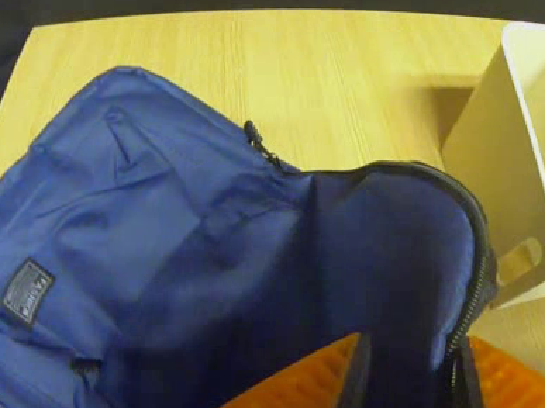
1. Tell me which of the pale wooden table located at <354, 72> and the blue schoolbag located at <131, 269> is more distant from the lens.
The more distant is the pale wooden table.
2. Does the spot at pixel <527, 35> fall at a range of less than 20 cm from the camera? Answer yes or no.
No
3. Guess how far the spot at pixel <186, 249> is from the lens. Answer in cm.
About 34.7 cm.
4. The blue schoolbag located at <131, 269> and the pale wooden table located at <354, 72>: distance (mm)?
Somewhere around 401 mm.
